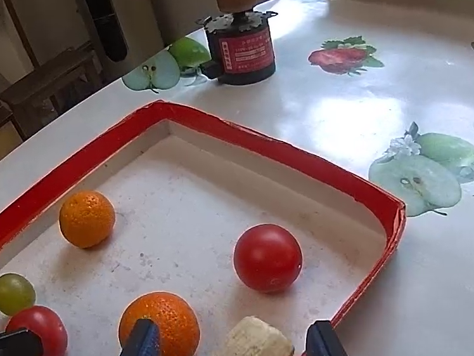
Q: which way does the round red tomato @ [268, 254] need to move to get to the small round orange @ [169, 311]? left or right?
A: Left
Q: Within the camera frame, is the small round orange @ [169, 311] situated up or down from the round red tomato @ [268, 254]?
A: Down
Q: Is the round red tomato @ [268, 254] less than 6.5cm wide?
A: Yep
